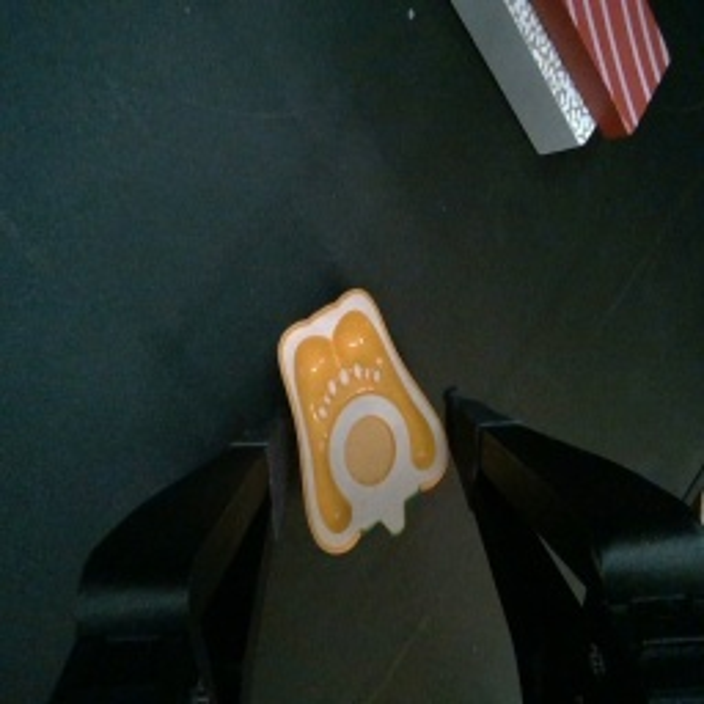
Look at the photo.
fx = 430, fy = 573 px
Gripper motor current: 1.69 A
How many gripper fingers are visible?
Two gripper fingers are visible.
Is it more than 11 in from the camera to the black table near x=166, y=221? Reply YES or NO.
NO.
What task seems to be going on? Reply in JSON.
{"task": "picking up or placing a small orange and white object"}
What's the camera's distance to point x=119, y=383?
Approx. 5.0 in.
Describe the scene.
A small orange and white object lies on a dark surface between two black gripper fingers. Near the top right corner are a grey block-like shape with a speckled side and a red part with pale stripes.
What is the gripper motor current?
The gripper motor current is 1.69 A.
